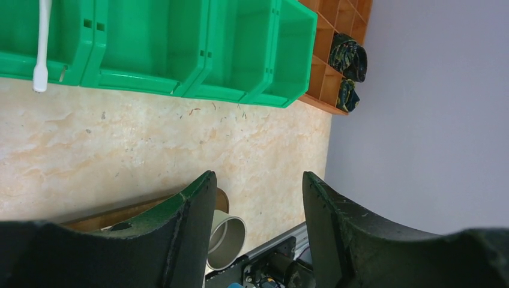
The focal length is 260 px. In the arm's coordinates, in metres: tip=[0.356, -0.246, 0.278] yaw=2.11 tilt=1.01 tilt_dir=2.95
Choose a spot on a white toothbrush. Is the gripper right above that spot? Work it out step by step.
White toothbrush: at (43, 29)
Where the gripper would land: (108, 133)
Offset right in the image: about -0.058 m
Offset up in the image: about 0.107 m
Image right, in the arm's axes = (cos(yaw), sin(yaw)) = (cos(2.11), sin(2.11)) = (-0.513, 0.858)
Image up, in the arm's axes = (-sin(yaw), cos(yaw)) = (-0.858, -0.513)
Move = offset right * image right + offset up * image up = -0.058 * (-0.513, 0.858) + 0.107 * (-0.858, -0.513) = (-0.062, -0.105) m
New position = tip + move = (0.356, -0.246) + (-0.062, -0.105) = (0.294, -0.351) m
Length of the move = sqrt((-0.062)^2 + (-0.105)^2) = 0.122 m
Lined up (within 0.02 m)? 0.122 >= 0.02, so no
